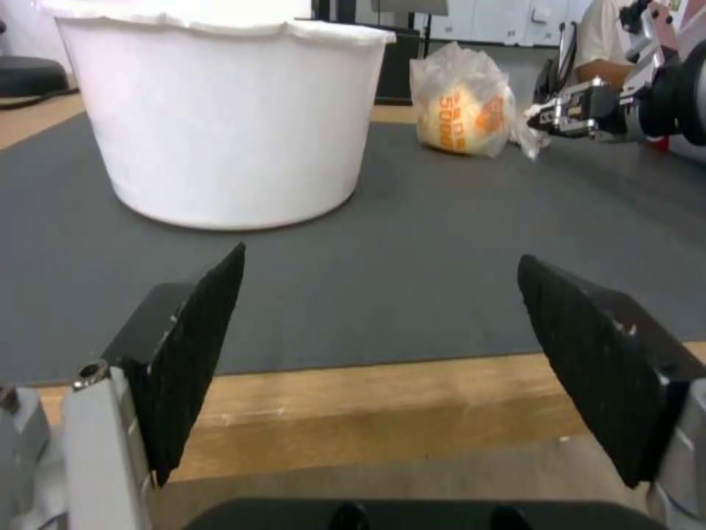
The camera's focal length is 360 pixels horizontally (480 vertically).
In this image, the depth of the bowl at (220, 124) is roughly 7.1in.
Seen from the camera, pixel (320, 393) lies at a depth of 5.5in.
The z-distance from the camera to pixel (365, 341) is 6.3in.
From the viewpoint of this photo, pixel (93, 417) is 2.6in away.
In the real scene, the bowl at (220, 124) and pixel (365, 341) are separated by 4.3in, point to point.
